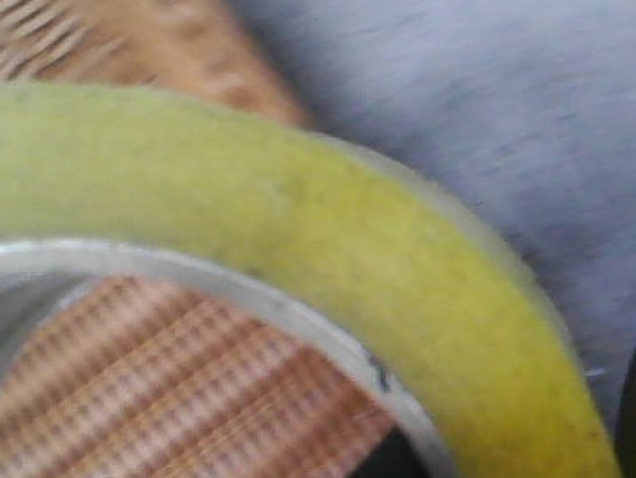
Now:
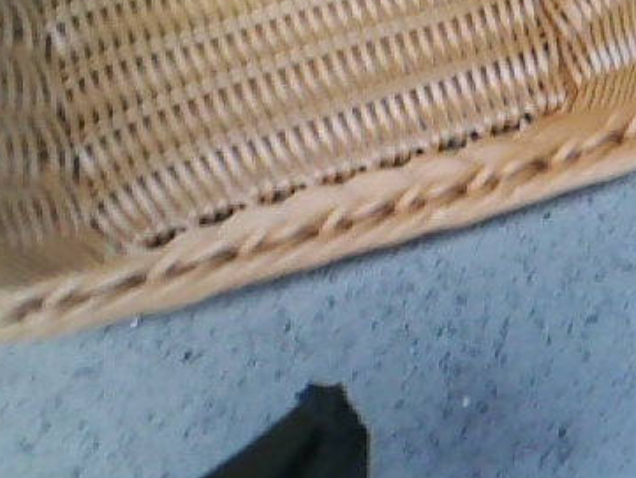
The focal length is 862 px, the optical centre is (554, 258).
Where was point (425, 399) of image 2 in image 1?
out of view
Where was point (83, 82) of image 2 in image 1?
out of view
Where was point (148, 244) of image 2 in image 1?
out of view
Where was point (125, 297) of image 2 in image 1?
out of view
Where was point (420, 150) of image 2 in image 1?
out of view
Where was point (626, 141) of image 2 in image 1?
out of view
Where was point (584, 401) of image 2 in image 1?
out of view
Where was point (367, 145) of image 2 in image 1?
out of view
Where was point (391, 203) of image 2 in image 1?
out of view
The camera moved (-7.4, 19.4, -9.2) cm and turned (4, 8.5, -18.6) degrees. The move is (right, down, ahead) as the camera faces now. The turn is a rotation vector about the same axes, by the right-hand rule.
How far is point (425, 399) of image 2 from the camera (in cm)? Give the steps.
In image 1: out of view, so can't triangulate
Depth ≈ 29.4 cm
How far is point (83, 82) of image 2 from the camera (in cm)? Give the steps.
In image 1: out of view, so can't triangulate
Depth ≈ 30.2 cm
